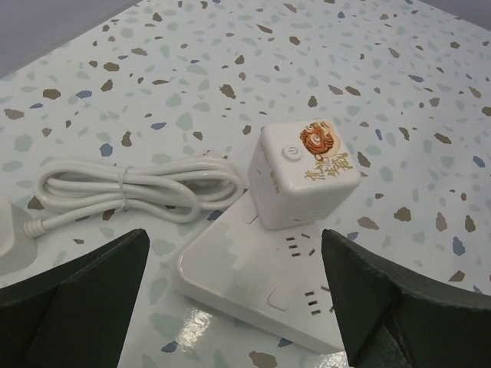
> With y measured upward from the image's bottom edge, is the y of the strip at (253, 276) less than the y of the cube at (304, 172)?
yes
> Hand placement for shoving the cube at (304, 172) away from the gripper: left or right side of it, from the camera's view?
left
